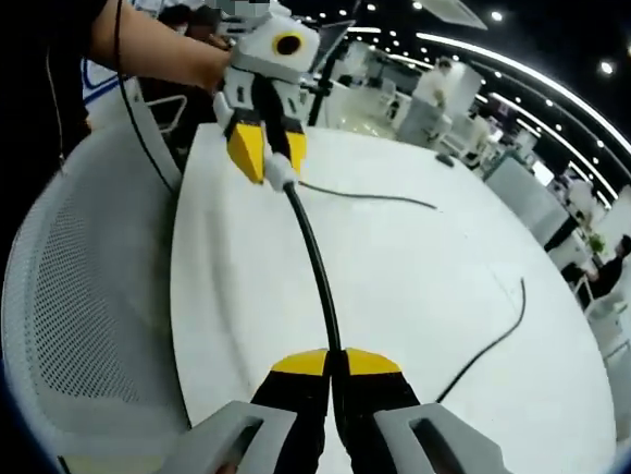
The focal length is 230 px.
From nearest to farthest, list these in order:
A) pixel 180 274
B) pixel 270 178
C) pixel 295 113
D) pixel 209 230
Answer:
pixel 270 178, pixel 295 113, pixel 180 274, pixel 209 230

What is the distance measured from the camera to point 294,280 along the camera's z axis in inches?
11.15

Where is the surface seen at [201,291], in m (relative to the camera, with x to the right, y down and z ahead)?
(-0.132, 0.063, 0.239)

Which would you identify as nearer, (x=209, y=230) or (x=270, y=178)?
(x=270, y=178)

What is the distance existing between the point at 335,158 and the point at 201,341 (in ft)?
1.698

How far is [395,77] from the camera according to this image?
436.5cm

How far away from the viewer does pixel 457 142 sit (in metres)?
2.758

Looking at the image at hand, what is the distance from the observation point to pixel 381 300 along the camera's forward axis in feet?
0.958

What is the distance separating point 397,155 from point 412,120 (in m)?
3.230

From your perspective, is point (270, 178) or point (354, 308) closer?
point (270, 178)

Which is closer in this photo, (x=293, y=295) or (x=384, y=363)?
(x=384, y=363)

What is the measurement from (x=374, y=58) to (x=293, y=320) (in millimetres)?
6206

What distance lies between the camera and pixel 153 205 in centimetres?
28.7

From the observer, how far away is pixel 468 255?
42.4cm

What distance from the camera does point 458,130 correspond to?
269.9cm

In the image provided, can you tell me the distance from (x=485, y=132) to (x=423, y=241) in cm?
331.0

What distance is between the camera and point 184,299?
0.224 m

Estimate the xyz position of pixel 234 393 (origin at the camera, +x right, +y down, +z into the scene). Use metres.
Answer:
(-0.078, 0.147, 0.170)

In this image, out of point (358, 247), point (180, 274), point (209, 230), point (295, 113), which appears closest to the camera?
point (295, 113)

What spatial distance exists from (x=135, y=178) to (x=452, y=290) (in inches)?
20.67

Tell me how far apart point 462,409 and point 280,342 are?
252 millimetres

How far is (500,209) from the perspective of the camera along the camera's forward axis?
0.742 m

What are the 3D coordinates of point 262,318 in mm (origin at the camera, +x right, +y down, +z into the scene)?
(-58, 89, 236)
